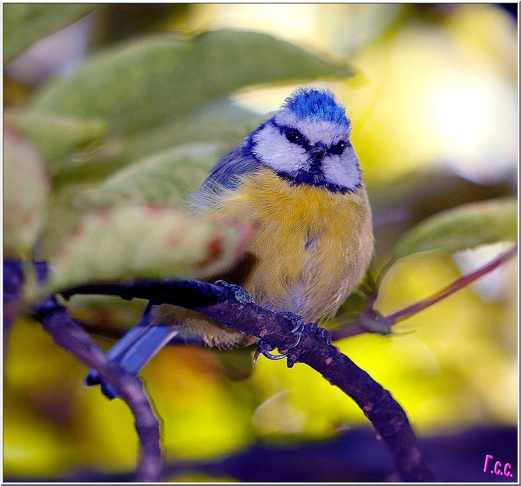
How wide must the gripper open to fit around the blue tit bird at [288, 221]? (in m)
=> Around 0.058m, I'd say.
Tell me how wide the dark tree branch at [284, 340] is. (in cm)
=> That'd be about 1.3cm.
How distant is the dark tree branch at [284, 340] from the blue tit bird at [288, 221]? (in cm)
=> Straight line: 4.0cm.
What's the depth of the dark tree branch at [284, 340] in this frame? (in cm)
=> Maybe 24.0cm.
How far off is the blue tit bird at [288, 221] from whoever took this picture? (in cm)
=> Roughly 26.0cm.
